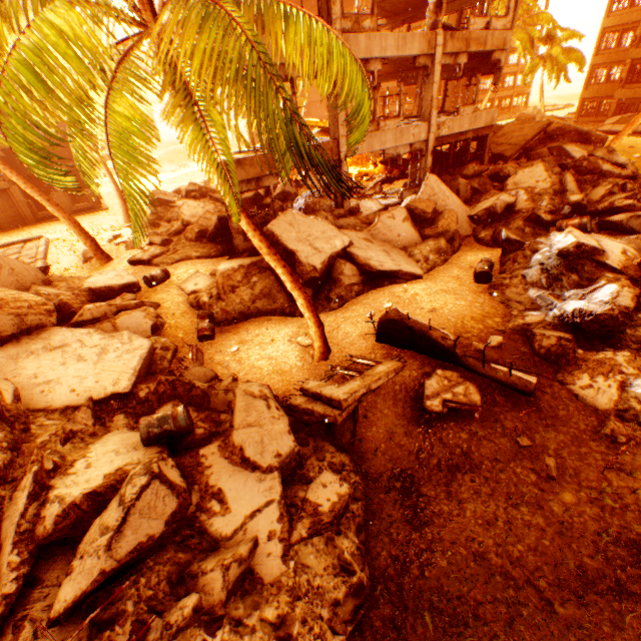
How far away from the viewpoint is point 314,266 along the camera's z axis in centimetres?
972

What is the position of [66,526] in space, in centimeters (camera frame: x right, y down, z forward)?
(-343, 278, 432)

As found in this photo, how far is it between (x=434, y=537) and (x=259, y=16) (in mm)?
8284

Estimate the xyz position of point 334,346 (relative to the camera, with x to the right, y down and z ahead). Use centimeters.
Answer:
(37, 70, 873)

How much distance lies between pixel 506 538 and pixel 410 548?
4.69ft

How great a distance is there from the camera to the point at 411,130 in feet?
45.3

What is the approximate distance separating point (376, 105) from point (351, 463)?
12.9 metres

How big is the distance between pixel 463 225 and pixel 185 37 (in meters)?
12.4

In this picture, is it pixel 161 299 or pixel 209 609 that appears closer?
pixel 209 609

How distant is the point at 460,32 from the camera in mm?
13109

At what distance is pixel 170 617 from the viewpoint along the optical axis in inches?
163

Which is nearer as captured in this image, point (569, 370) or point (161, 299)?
point (569, 370)

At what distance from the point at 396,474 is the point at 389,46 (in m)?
14.1

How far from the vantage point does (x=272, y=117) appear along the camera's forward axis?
3.52m

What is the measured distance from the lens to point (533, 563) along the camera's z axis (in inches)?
185

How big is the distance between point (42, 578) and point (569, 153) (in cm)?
2282

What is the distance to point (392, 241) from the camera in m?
12.3

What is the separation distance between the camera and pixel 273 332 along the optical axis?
32.4ft

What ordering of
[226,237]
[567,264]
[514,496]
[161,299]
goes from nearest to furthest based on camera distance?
1. [514,496]
2. [567,264]
3. [161,299]
4. [226,237]

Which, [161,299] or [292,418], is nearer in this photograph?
[292,418]

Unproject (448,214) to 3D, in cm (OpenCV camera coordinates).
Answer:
(497, -411, 1247)

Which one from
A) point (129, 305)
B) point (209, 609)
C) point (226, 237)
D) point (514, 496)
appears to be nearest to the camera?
point (209, 609)

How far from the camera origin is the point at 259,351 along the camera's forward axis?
9.22m
